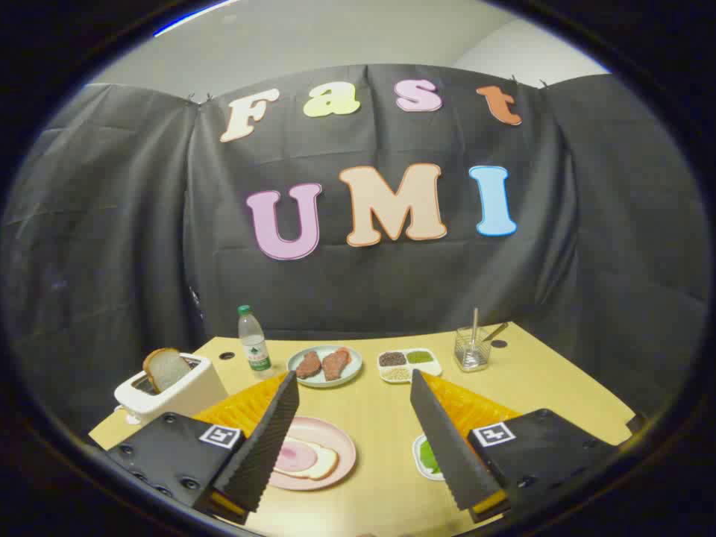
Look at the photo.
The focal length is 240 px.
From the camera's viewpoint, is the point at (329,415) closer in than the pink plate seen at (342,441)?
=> no
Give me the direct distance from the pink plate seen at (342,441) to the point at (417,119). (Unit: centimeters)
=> Close to 111.8 centimeters.
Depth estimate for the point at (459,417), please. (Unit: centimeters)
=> Around 8.3 centimeters.
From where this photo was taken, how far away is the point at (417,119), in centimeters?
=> I'd estimate 74.9 centimeters.
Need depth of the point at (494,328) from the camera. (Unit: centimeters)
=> Depth: 76.9 centimeters.
